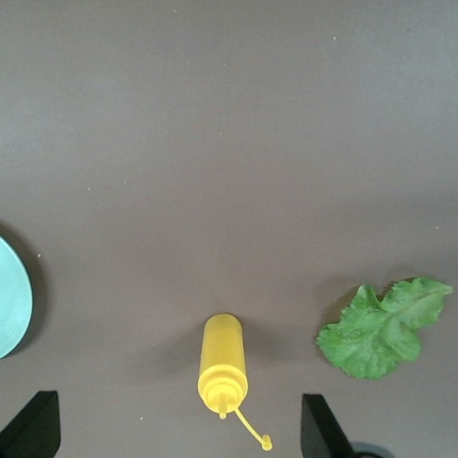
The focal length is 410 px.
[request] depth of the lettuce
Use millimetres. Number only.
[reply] 502
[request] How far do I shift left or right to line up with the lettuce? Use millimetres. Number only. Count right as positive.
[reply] 224
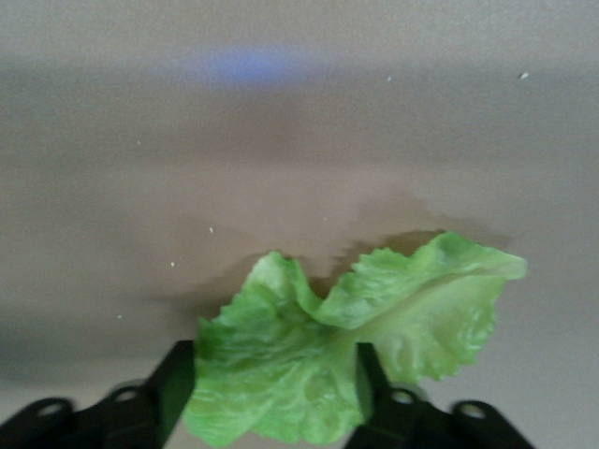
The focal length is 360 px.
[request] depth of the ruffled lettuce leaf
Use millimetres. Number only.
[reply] 145
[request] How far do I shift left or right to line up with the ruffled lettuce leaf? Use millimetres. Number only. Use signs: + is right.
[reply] 28
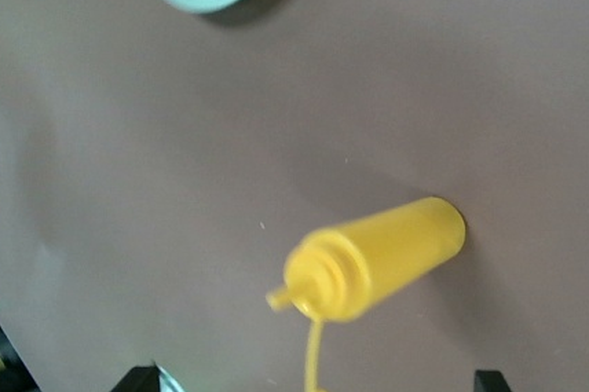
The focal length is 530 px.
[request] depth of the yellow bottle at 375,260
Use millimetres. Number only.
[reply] 271
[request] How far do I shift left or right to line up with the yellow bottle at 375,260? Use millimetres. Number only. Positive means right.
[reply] 21
